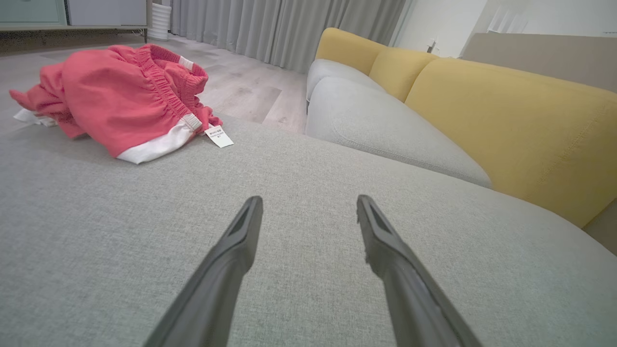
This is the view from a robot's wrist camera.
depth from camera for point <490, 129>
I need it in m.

I'd estimate 0.837 m.

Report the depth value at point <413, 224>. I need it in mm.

Point <413, 224> sits about 285 mm away.

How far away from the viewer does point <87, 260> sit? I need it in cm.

Somewhere near 15.7 cm.

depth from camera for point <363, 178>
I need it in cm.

34.9 cm, roughly.

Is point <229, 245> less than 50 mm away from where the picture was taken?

no

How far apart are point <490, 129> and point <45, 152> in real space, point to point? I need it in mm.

Just about 1125 mm.

